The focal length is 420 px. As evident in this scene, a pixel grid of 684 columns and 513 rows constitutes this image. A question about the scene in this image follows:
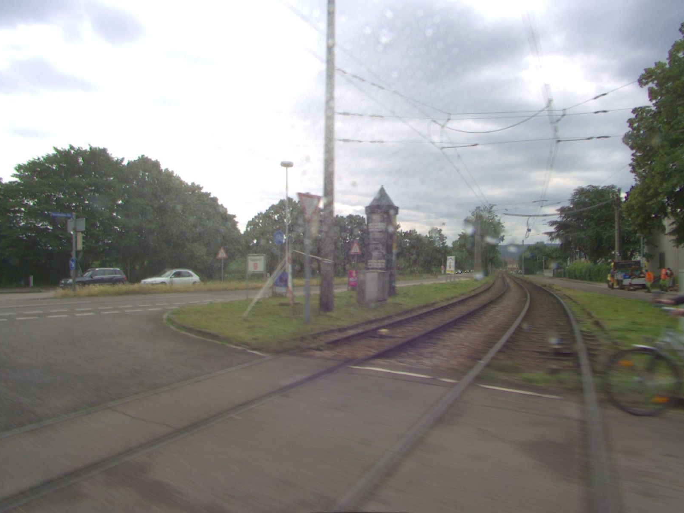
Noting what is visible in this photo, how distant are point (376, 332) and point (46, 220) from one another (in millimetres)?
43689

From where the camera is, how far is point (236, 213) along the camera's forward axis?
186 ft

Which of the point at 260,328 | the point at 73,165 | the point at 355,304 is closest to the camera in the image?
the point at 260,328

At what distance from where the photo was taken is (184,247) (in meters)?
50.2

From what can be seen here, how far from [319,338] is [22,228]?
142ft

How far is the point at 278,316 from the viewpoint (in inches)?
459

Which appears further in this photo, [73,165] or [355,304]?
[73,165]

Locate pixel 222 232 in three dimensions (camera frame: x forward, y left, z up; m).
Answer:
(52.88, 14.84, 2.80)

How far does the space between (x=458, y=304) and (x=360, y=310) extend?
26.5ft

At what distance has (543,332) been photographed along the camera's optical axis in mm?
11265

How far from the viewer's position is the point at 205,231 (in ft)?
185

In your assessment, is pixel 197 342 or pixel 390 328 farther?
pixel 390 328

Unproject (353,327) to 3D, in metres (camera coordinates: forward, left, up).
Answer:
(11.66, -0.34, -1.91)

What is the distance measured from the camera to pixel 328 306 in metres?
13.5

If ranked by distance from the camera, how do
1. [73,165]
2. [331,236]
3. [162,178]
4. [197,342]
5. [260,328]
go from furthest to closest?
[162,178]
[73,165]
[331,236]
[260,328]
[197,342]

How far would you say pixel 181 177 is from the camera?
181ft

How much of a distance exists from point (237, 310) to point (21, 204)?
37.7 metres

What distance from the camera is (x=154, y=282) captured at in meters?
26.0

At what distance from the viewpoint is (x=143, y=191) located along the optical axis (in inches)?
1848

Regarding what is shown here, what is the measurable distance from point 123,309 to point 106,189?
39267 mm

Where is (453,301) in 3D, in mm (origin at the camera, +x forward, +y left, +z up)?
(22119, -5963, -2317)

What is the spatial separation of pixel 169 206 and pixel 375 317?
41.7 metres
